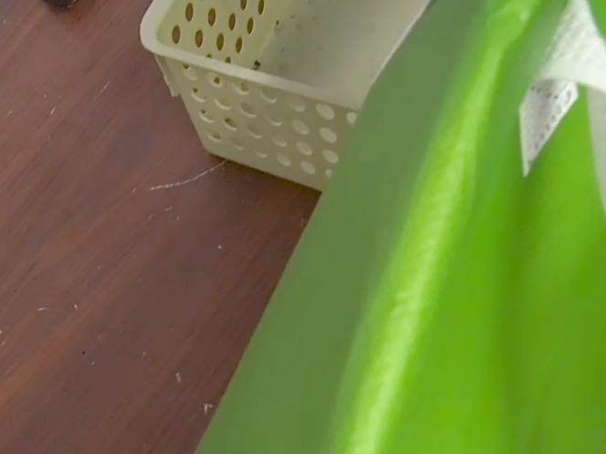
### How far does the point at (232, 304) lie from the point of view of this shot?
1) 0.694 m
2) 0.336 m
2) 0.336 m

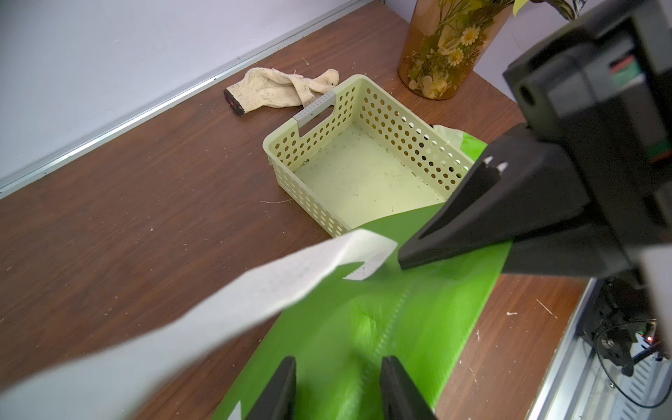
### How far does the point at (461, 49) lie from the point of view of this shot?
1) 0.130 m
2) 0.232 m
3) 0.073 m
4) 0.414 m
4) 0.414 m

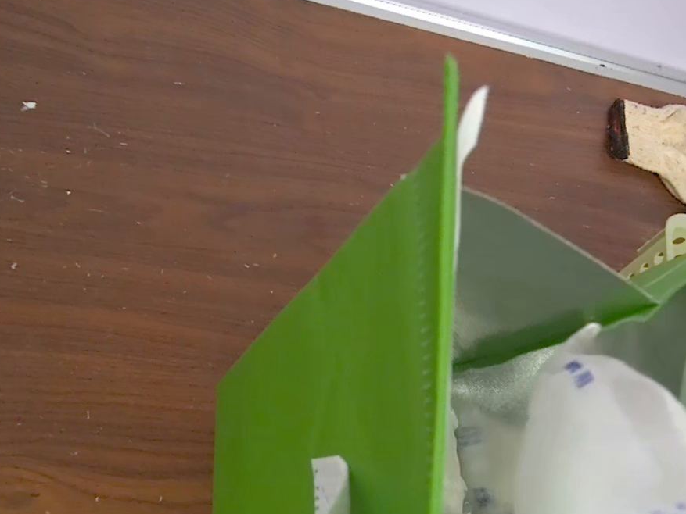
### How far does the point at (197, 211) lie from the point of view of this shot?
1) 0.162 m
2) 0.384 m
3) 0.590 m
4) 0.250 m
2) 0.384 m

